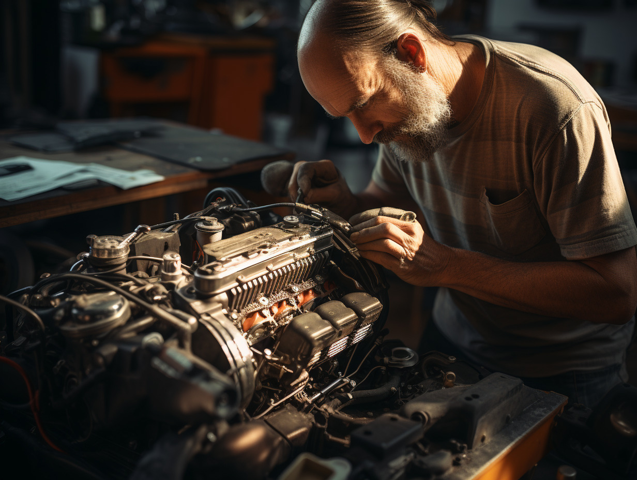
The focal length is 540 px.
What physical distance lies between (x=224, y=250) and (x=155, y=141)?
1272 millimetres

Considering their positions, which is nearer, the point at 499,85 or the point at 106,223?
the point at 499,85

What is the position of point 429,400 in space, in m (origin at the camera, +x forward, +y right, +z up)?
(1.01, 0.21, -0.30)

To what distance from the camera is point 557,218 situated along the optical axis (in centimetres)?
126

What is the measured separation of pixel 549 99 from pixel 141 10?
3.74 metres

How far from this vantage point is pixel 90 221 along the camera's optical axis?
3168 mm

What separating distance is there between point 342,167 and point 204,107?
177cm

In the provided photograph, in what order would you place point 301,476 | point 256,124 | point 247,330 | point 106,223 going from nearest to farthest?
point 301,476, point 247,330, point 106,223, point 256,124

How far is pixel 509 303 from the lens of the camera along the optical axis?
1.32 metres

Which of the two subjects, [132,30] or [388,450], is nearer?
[388,450]

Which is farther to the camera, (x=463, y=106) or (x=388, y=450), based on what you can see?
(x=463, y=106)

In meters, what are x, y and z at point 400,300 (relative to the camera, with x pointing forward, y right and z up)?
(3.21, 0.48, -0.36)

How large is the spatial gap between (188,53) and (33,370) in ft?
10.7

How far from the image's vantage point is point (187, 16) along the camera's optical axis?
4.20 m

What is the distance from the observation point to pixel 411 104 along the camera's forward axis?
129 cm

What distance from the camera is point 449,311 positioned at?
67.9 inches

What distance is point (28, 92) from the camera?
3613 mm

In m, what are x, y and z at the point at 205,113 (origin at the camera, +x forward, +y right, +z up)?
(4.16, -0.86, 0.97)

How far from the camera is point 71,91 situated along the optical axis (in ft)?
12.4

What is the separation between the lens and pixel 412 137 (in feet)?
4.51

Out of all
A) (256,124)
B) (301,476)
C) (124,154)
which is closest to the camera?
(301,476)

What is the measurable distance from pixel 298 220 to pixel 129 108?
3.03 metres

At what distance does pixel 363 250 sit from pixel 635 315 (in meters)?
0.99
